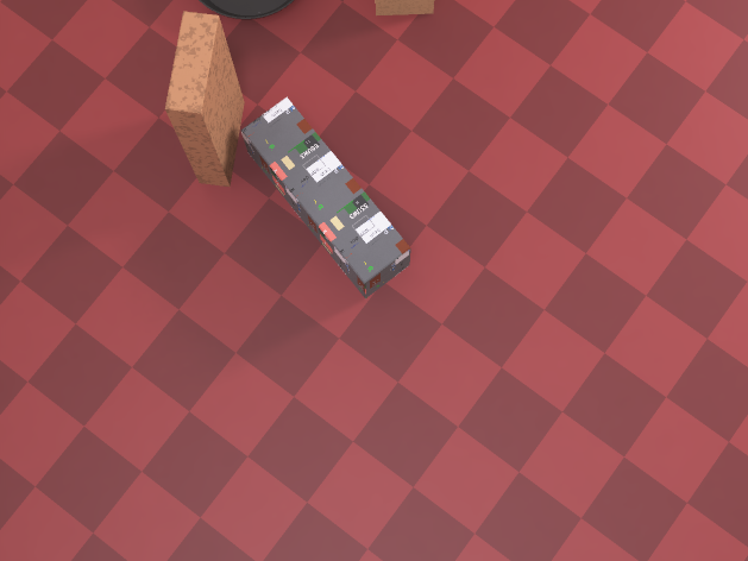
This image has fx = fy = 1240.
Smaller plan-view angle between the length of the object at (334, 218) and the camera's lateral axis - 52 deg
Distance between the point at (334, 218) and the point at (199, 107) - 4.7 in
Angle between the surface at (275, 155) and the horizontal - 0 deg
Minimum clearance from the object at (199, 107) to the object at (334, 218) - 0.3 in
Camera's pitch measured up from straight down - 14 deg
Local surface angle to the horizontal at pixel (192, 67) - 0 deg
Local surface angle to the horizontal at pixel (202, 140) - 90 deg
